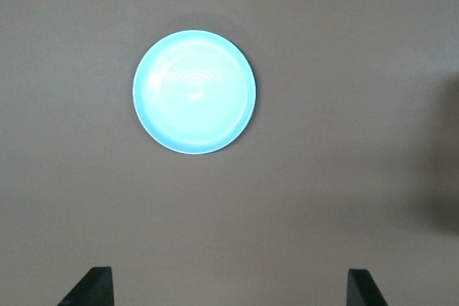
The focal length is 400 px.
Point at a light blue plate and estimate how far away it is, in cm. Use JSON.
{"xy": [193, 82], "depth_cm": 60.9}
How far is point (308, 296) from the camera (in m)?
0.64
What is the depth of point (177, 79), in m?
0.61
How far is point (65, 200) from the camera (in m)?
0.64
